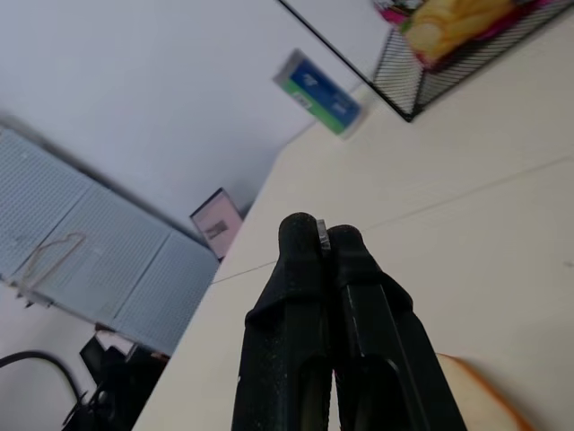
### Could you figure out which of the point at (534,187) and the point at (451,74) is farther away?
That would be the point at (451,74).

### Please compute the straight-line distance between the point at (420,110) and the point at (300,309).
Estimated: 40.8cm.

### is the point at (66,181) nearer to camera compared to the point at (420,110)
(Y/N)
N.

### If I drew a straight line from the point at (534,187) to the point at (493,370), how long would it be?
Approximately 12.2cm.

